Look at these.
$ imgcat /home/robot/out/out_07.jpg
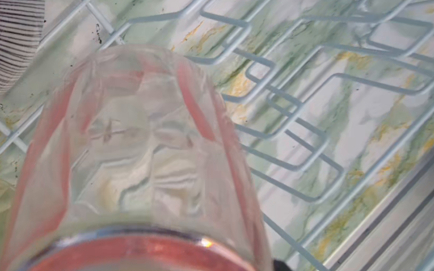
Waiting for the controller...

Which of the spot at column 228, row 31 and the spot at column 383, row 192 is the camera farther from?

The spot at column 383, row 192 is the more distant one.

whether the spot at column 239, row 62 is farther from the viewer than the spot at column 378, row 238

no

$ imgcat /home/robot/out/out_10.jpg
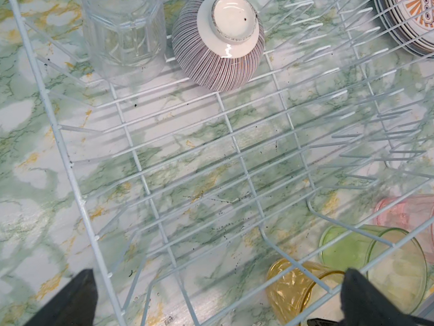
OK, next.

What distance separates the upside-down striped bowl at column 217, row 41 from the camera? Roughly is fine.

I'd estimate 11 inches.

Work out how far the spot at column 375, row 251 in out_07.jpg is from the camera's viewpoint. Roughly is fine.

The depth is 16 inches.

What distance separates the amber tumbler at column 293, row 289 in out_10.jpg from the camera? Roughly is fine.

12 inches or so.

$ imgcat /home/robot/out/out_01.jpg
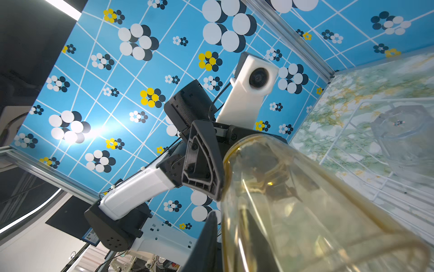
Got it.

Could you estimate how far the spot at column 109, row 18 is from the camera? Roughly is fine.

23 inches.

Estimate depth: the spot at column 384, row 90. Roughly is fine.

About 16 inches from the camera.

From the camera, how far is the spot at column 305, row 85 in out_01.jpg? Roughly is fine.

The spot at column 305, row 85 in out_01.jpg sits about 28 inches away.

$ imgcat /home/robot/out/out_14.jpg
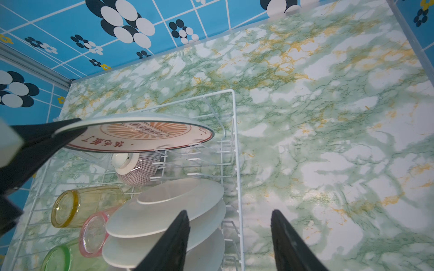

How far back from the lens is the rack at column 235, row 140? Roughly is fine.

The camera is 9 inches from the rack at column 235, row 140.

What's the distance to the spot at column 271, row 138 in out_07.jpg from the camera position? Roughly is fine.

That's 12 inches.

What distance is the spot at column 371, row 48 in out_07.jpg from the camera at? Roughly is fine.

13 inches from the camera.

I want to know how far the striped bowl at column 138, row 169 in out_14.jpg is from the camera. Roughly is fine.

Approximately 13 inches.

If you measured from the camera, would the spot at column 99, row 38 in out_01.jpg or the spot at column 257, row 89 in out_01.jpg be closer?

The spot at column 257, row 89 in out_01.jpg is nearer the lens.

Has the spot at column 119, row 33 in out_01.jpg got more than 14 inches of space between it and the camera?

yes

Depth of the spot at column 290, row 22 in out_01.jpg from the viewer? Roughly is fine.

Roughly 24 inches from the viewpoint.

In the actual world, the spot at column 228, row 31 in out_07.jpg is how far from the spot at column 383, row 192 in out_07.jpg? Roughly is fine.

Roughly 9 inches.

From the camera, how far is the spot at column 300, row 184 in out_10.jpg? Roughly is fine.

About 15 inches.

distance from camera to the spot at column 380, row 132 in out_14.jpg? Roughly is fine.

11 inches or so.

